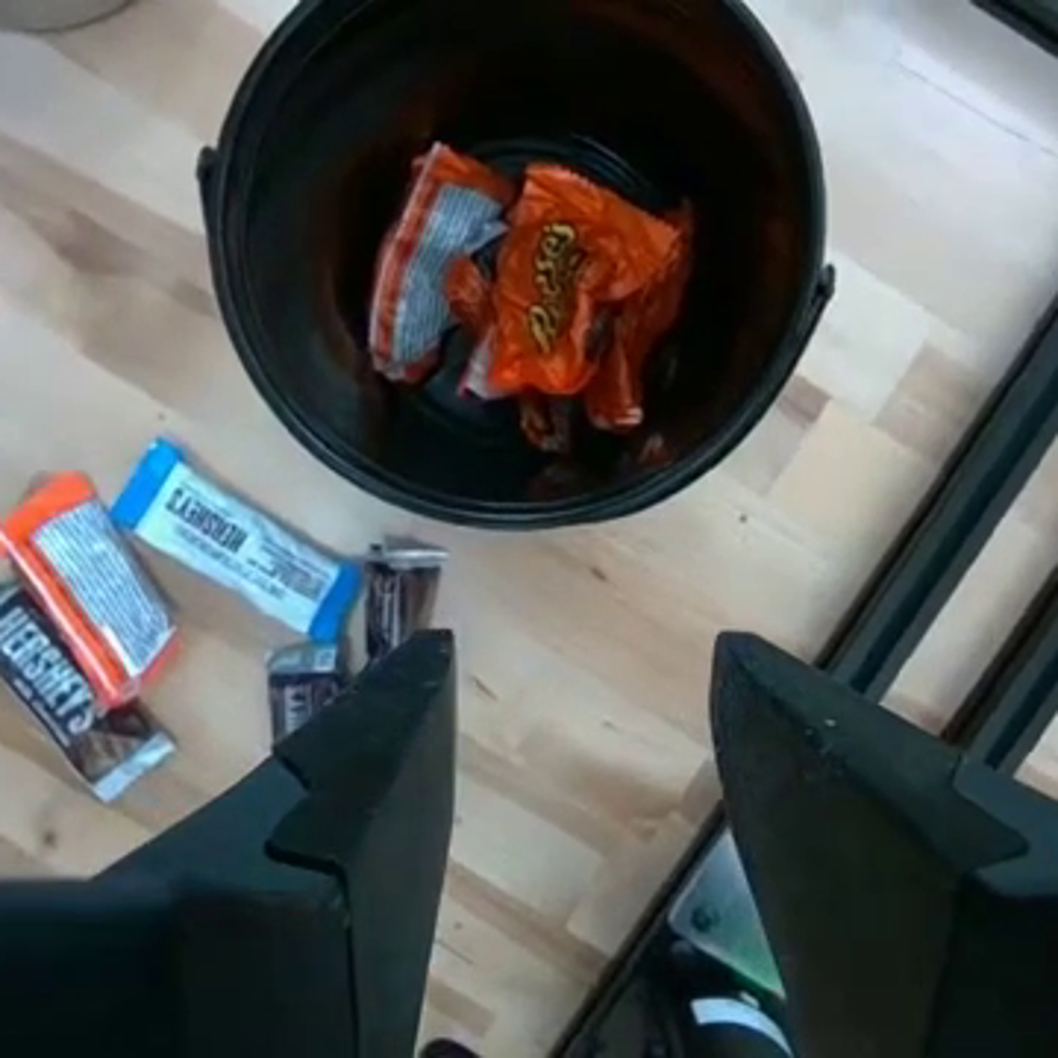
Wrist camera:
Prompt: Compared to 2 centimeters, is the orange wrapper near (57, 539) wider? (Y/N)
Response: Y.

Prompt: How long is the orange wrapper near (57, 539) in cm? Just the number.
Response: 7.7

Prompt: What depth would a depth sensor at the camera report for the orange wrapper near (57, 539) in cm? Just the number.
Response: 34.2

